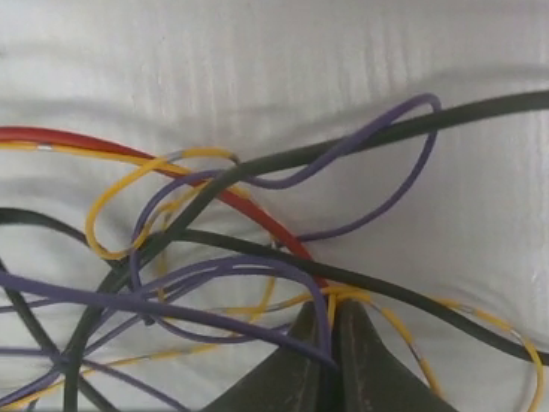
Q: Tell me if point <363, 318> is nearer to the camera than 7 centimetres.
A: No
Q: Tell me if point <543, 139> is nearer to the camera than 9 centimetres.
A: No
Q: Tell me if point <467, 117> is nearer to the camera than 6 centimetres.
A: No
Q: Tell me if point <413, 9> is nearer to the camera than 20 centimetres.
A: Yes
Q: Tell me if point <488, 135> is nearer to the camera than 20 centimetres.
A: Yes
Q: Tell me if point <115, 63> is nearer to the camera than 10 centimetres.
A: No
